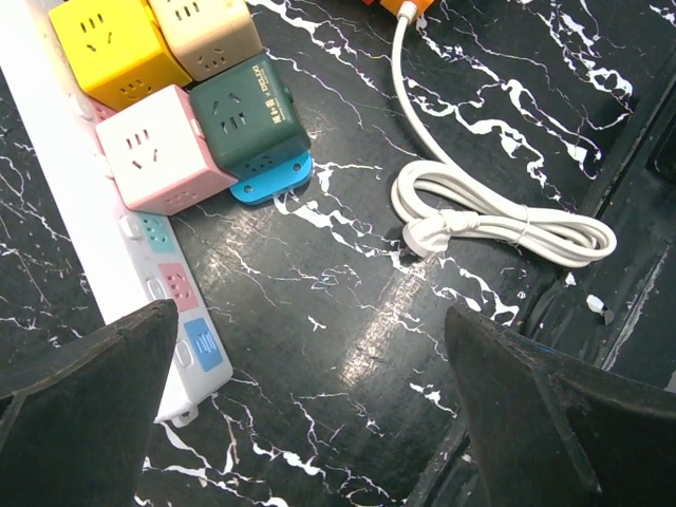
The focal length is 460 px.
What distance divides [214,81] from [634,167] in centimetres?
36.3

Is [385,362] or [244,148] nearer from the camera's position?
[244,148]

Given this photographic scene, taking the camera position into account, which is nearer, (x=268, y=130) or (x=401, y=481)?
(x=268, y=130)

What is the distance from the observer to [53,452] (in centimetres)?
7.8

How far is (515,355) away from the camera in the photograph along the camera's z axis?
0.098m

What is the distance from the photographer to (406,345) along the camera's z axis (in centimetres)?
35.9

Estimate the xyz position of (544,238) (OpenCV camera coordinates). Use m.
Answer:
(0.161, -0.012, 0.364)

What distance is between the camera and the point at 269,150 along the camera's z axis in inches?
11.36

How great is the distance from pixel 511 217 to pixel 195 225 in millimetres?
245

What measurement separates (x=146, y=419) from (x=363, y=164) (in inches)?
11.27

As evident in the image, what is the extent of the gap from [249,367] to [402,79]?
0.255 m

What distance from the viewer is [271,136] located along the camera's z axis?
0.280m

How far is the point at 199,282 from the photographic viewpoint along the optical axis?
13.40 inches

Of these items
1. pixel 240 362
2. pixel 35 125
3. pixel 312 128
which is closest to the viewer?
pixel 35 125

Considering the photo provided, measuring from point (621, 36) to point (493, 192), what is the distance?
0.212 metres

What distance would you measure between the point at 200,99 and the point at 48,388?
0.240 metres

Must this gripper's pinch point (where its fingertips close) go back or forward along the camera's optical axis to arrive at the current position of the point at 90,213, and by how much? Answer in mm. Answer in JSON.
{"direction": "forward", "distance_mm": 111}

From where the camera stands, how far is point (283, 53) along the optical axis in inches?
14.68

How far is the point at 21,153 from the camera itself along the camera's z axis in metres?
0.331

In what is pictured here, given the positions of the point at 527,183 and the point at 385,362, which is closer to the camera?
the point at 385,362

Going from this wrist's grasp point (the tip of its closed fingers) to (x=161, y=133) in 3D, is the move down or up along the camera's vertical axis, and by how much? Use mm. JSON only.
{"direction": "up", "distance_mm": 92}

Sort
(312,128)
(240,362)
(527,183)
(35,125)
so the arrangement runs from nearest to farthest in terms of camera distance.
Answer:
(35,125), (240,362), (312,128), (527,183)

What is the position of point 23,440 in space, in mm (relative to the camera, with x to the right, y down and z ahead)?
(-51, 30, 70)

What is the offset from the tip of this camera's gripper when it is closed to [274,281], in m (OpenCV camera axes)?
(-0.040, 0.002, 0.200)

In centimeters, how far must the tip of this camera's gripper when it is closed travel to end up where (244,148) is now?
16.4

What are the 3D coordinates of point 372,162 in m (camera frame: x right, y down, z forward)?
(0.027, -0.074, 0.373)

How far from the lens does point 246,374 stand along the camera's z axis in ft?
1.108
